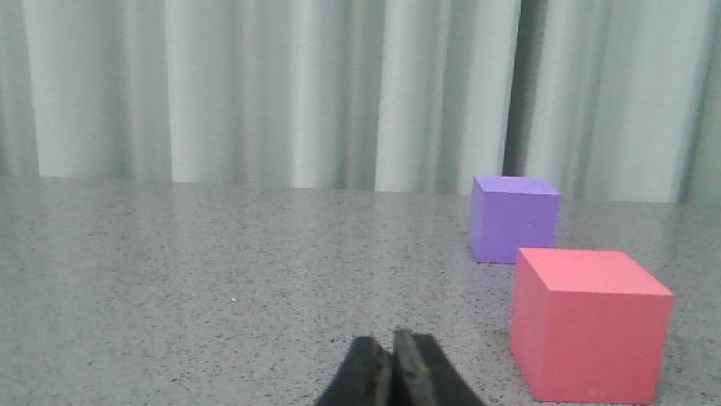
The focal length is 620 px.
the purple cube at pixel 512,208_width (millimetres) ... 66
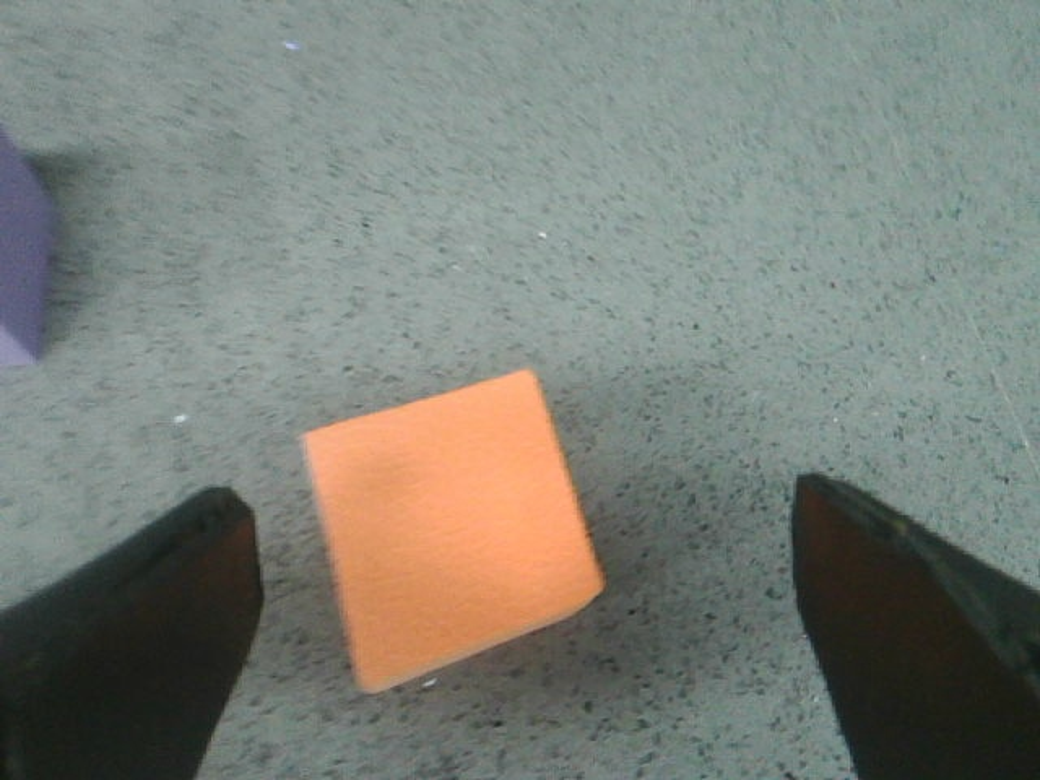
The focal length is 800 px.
the orange cube at pixel 460,548_width (millimetres) ... 54
